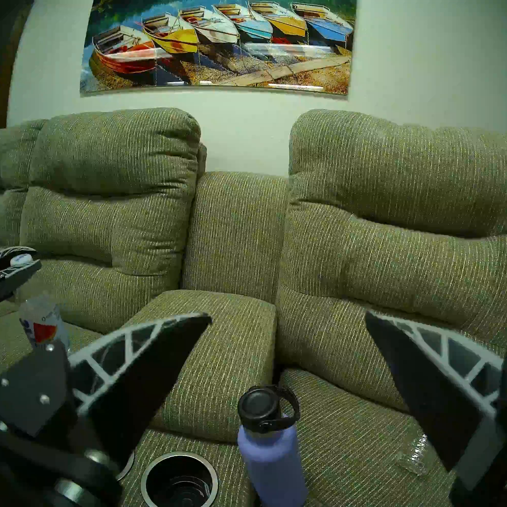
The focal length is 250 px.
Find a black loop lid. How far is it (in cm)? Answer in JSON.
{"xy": [260, 411], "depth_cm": 25.1}
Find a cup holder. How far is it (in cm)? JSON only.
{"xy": [180, 479], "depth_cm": 30.9}
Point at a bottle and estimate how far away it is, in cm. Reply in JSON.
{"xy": [269, 449], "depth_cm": 24.9}
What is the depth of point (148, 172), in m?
0.63
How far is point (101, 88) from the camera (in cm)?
92.9
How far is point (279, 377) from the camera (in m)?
0.65
